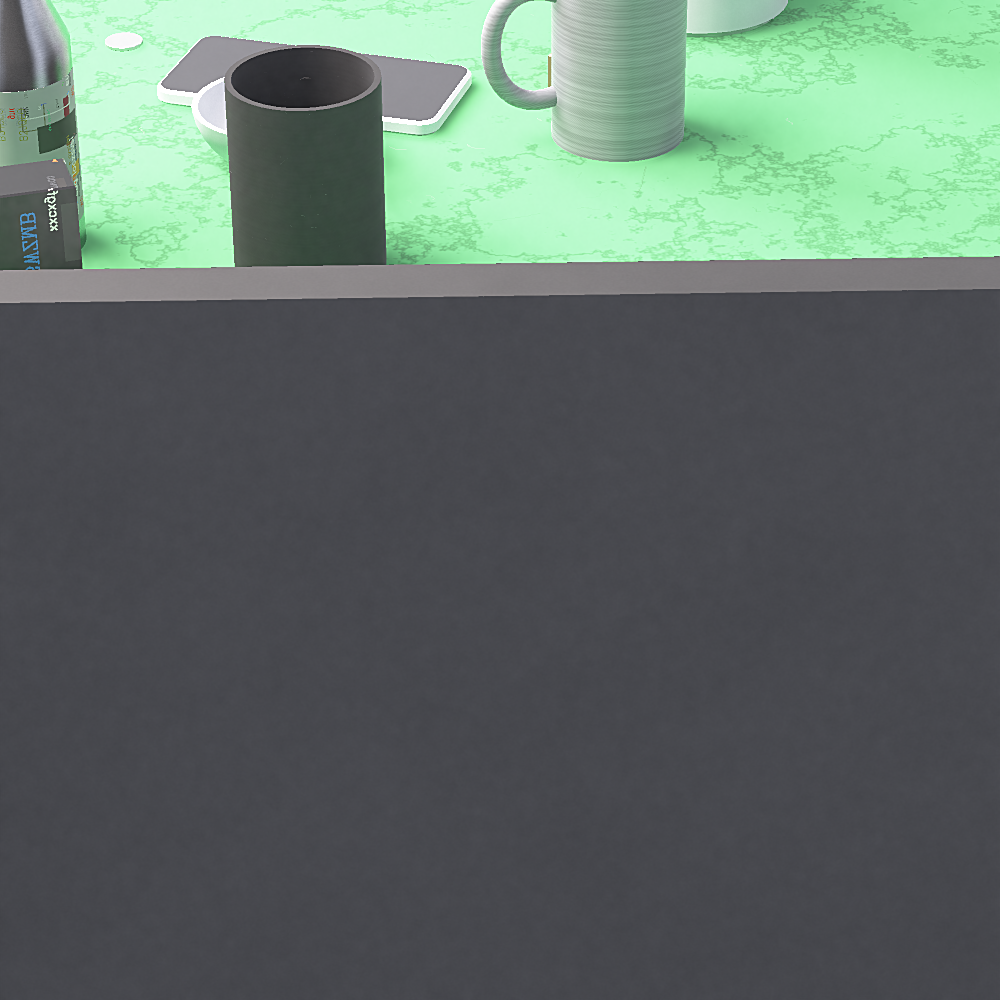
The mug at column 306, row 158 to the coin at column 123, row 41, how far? 0.32 meters
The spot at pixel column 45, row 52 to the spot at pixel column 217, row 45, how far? 0.25 meters
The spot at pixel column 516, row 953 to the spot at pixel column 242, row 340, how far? 0.24 meters
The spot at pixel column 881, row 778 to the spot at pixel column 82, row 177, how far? 0.70 meters
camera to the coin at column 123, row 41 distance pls 1.75 meters
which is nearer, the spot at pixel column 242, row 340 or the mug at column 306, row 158 the spot at pixel column 242, row 340
